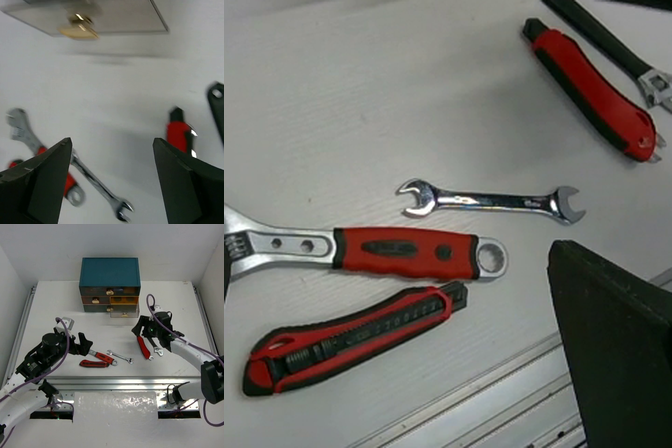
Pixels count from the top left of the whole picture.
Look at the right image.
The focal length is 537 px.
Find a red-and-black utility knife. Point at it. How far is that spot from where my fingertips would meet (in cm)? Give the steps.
Where the fingertips would meet: at (386, 251), depth ≈ 14.9 cm
Red-and-black utility knife: at (354, 336), depth ≈ 34.4 cm
Ahead = object depth − fingertip depth = 34.4 − 14.9 = 19.5 cm
Right of the fingertips ≈ -2.8 cm
Down from the fingertips ≈ 7.6 cm
Distance = √(ahead² + right² + down²) = √(19.5² + (-2.8)² + 7.6²) = 21.1 cm
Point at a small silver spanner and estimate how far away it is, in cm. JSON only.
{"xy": [488, 197], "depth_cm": 41.7}
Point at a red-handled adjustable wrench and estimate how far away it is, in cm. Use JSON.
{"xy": [326, 248], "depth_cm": 36.2}
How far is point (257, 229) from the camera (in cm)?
35.4
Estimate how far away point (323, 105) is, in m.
0.404
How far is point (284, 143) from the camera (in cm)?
38.7
